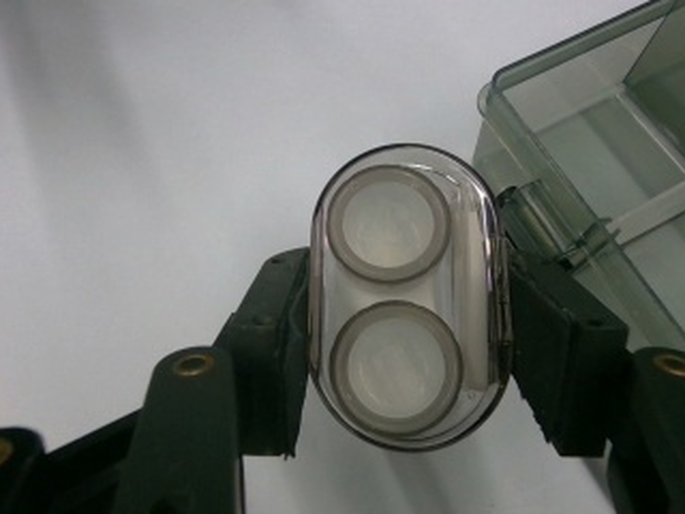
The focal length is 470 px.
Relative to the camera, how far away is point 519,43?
0.17 metres

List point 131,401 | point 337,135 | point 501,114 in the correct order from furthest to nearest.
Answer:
point 337,135 → point 131,401 → point 501,114

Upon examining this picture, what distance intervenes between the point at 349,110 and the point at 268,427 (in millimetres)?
127

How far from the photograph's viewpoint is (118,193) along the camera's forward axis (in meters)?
0.17

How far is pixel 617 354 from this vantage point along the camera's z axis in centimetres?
6.5

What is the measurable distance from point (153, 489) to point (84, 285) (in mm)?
126

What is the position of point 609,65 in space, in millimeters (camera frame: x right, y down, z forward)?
(83, -60, 140)

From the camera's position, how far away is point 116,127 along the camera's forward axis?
0.577ft

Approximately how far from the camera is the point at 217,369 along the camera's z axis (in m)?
0.07

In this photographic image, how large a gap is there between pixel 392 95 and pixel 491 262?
105mm

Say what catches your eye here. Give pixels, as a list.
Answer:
- clear twin-cup capsule (405,294)

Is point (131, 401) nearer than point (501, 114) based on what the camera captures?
No

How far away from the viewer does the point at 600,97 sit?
0.521ft

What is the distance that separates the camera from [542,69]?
12.1cm

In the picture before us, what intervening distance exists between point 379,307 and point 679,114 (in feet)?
0.43

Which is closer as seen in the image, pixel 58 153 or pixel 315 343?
pixel 315 343

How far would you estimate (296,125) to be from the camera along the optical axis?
169 mm

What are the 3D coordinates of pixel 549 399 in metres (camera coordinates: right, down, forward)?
(0.033, 0.023, 0.073)
